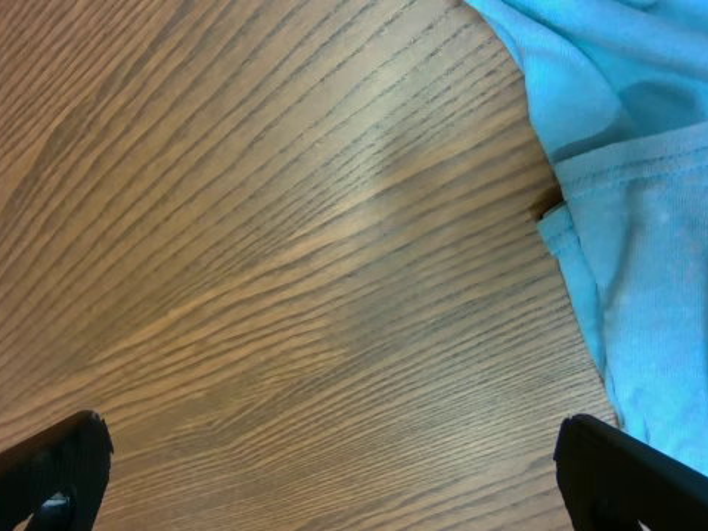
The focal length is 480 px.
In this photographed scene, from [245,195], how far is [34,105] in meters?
0.131

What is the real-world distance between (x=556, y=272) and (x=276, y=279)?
13.7cm

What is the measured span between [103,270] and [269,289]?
0.107m

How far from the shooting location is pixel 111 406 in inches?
12.58

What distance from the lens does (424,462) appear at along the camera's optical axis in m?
0.272

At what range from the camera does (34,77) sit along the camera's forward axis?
246 millimetres

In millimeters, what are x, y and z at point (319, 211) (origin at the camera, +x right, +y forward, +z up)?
(-17, 235, 26)

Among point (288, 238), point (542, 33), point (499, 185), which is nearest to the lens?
point (542, 33)

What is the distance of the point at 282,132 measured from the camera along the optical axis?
0.225 m

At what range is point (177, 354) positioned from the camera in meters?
0.289

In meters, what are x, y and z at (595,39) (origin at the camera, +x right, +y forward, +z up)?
(0.089, 0.179, 0.083)

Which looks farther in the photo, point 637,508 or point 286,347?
point 286,347

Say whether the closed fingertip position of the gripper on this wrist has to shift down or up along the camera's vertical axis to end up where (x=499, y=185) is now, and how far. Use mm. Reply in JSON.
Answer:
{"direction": "up", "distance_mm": 70}

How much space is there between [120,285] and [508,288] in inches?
8.63

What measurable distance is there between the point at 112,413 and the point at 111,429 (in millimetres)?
15

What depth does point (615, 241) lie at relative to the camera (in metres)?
0.193

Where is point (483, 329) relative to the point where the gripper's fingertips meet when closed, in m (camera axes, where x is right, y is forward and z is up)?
(0.067, 0.141, 0.003)

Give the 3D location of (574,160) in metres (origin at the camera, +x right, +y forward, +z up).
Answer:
(0.087, 0.191, 0.042)

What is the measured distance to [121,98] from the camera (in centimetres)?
23.8

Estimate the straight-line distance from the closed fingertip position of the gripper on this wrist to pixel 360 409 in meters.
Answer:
0.182

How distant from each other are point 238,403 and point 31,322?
6.07 inches

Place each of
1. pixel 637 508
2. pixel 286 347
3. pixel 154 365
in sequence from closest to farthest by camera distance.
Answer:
pixel 637 508 → pixel 286 347 → pixel 154 365

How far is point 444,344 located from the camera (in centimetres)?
24.4

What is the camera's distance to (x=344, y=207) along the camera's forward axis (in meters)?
0.231

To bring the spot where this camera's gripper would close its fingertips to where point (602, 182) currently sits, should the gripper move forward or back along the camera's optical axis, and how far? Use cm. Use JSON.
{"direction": "forward", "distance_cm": 9.3}

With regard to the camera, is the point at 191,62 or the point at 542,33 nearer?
the point at 542,33
